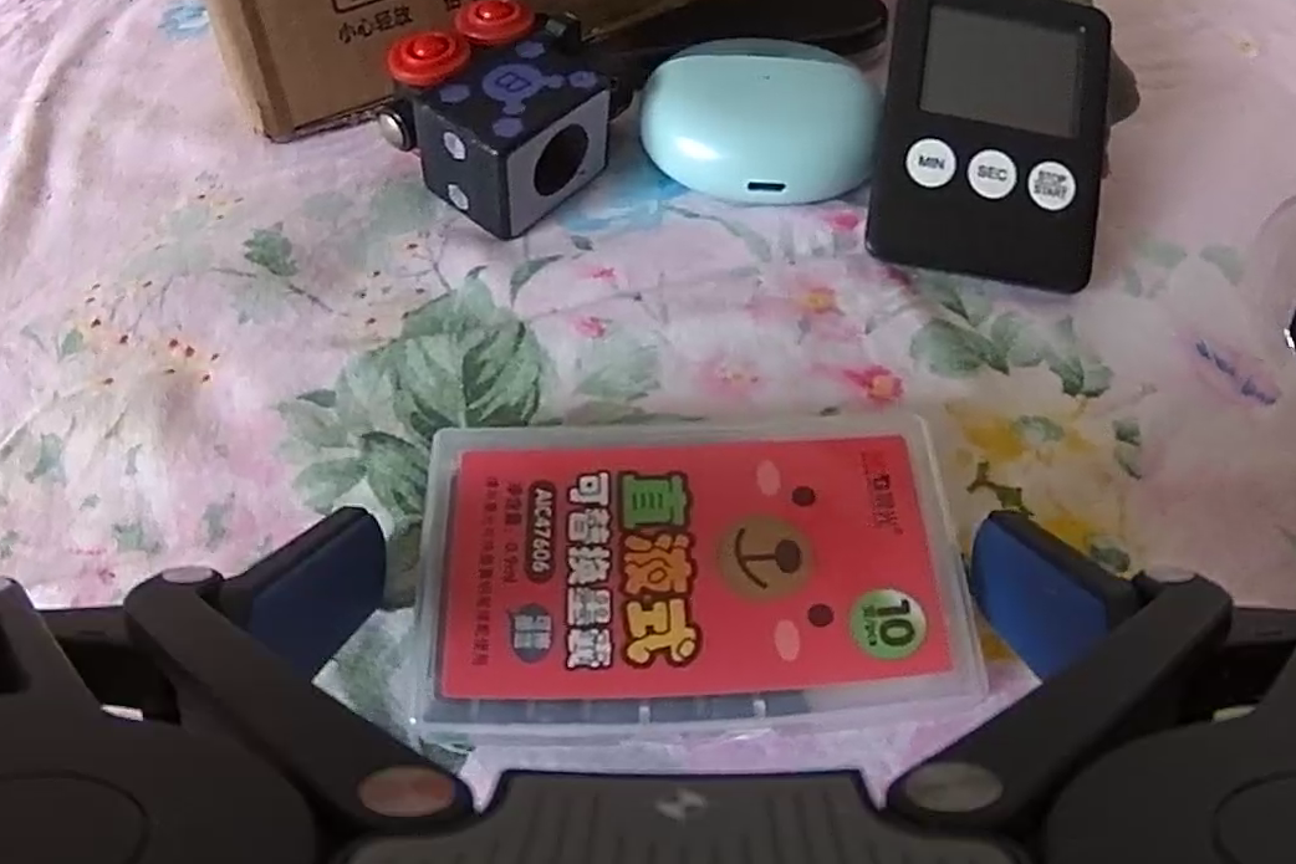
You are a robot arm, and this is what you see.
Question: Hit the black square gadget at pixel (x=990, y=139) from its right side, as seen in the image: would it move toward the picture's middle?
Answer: yes

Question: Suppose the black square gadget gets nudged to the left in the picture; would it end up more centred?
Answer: yes

